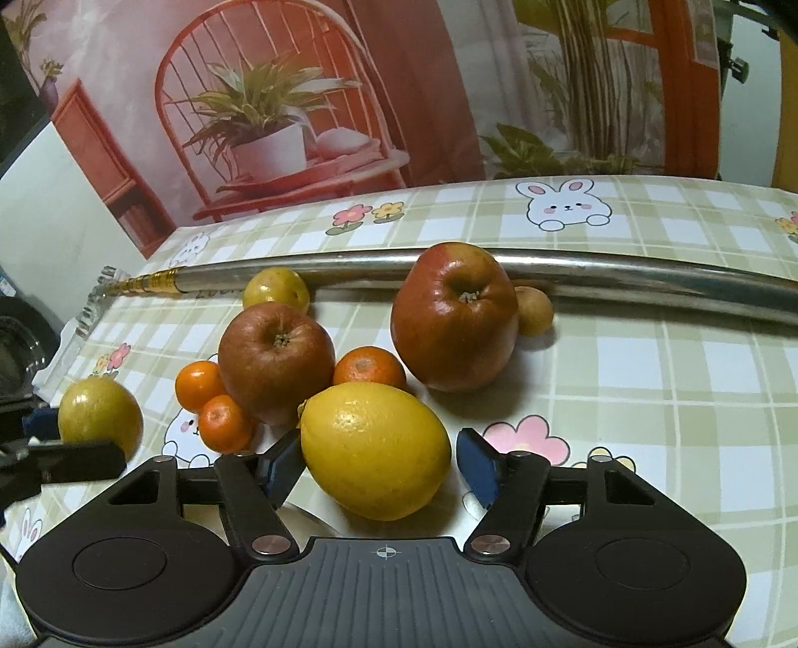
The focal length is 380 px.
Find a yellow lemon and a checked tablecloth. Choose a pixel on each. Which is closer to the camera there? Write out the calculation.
Yellow lemon: at (374, 449), depth ≈ 12.1 cm
Checked tablecloth: at (673, 379), depth ≈ 15.5 cm
Compare the depths: 12.1 < 15.5
Closer: yellow lemon
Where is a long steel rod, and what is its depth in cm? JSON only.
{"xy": [623, 277], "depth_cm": 17.8}
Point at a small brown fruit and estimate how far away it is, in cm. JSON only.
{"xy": [533, 309], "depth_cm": 18.9}
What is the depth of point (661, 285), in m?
0.17
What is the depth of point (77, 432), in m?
0.12
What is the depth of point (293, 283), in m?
0.26
